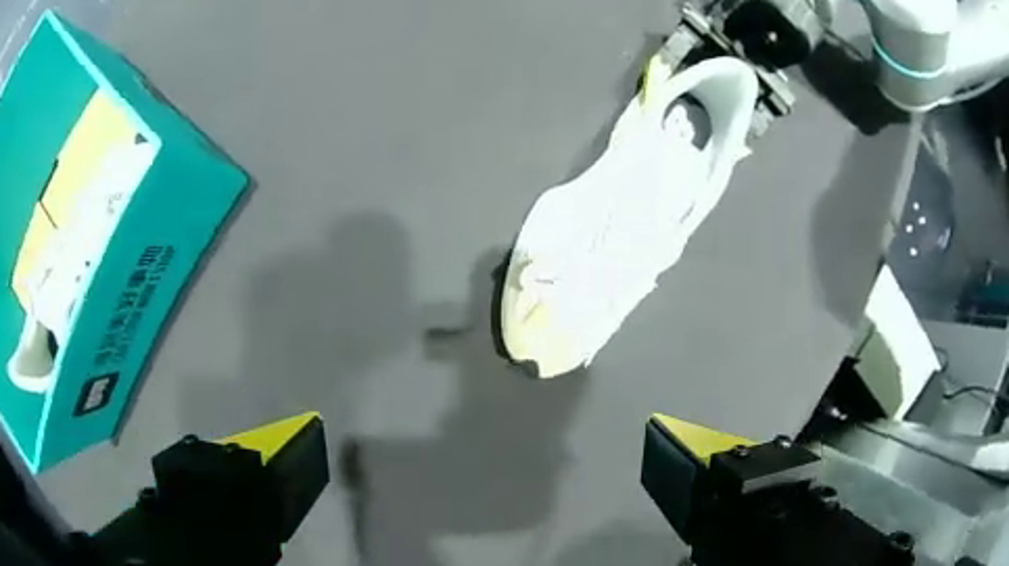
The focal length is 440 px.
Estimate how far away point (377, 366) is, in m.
0.37
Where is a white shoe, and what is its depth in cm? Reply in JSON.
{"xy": [600, 234], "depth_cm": 30.3}
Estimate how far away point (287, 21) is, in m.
0.36
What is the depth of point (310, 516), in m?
0.36
